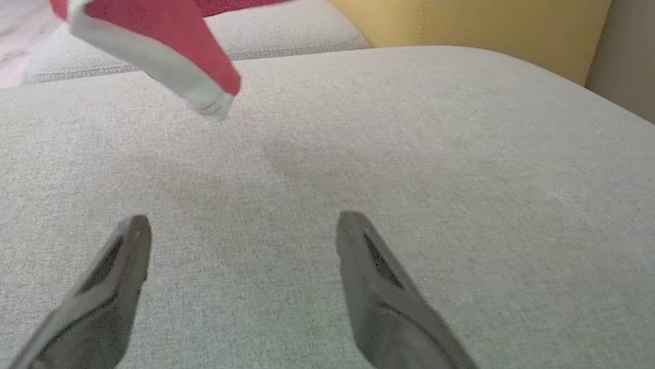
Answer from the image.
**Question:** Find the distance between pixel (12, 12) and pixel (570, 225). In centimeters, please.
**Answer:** 331.8 cm.

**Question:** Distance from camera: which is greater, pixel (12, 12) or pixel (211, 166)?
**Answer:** Pixel (12, 12).

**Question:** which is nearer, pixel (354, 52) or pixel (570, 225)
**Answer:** Pixel (570, 225).

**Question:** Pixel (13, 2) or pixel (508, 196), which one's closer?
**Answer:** Pixel (508, 196).

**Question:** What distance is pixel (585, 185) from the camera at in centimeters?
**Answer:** 31.7 cm.

